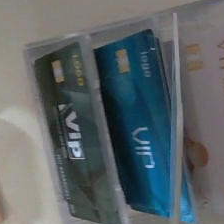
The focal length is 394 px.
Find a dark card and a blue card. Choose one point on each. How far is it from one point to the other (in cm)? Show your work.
Dark card: pixel (76, 139), depth ≈ 20.5 cm
Blue card: pixel (141, 125), depth ≈ 18.9 cm
Difference across the image ≈ 3.6 cm
Depth difference = 20.5 − 18.9 = 1.6 cm
Distance = √(difference across the image² + depth difference²) = √(3.6² + 1.6²) = 3.9 cm
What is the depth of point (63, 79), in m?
0.20
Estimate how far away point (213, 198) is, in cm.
18.5
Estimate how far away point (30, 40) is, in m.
0.23
